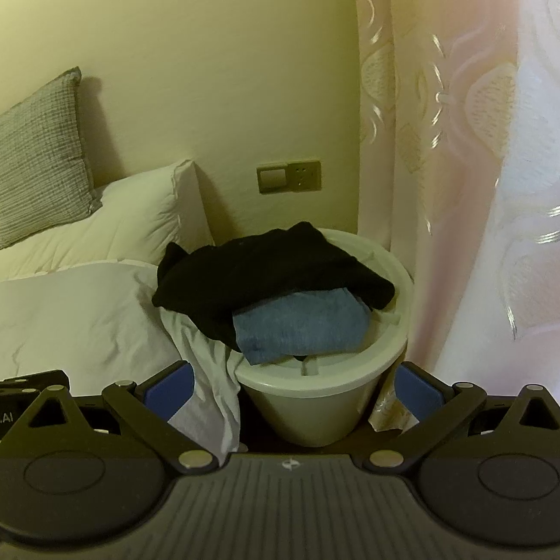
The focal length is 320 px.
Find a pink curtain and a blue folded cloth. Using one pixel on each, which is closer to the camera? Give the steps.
Pink curtain: pixel (510, 216), depth ≈ 25.5 cm
Blue folded cloth: pixel (303, 328), depth ≈ 55.8 cm
Depths: 25.5 < 55.8
Closer: pink curtain
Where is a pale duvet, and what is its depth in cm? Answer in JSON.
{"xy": [58, 323], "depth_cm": 54.9}
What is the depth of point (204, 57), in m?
0.579
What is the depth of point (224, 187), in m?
0.827
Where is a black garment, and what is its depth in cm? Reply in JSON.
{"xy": [269, 272], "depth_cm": 61.0}
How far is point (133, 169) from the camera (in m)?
0.750
